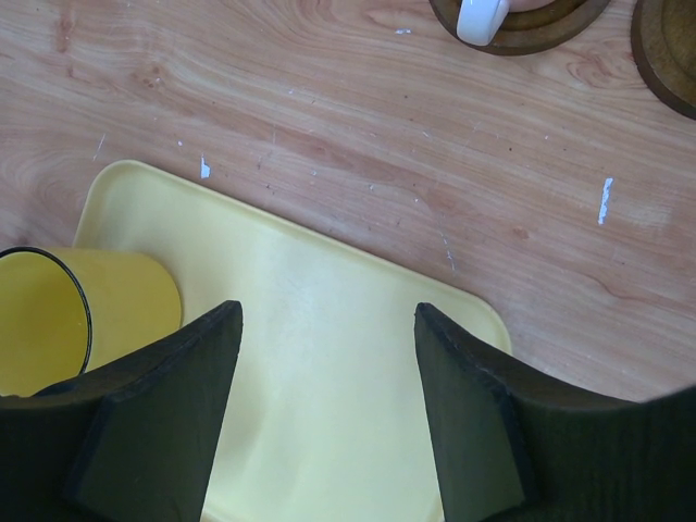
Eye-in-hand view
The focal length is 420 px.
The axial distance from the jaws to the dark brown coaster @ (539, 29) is six inches.
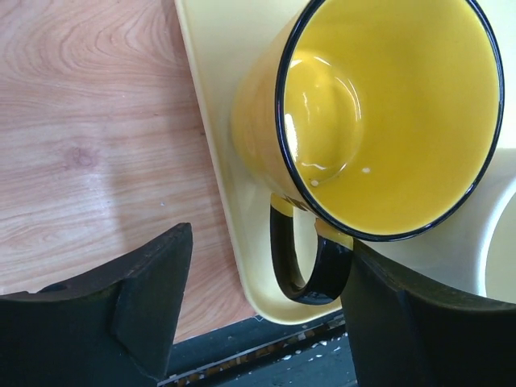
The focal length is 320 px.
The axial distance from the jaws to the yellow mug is two inches.
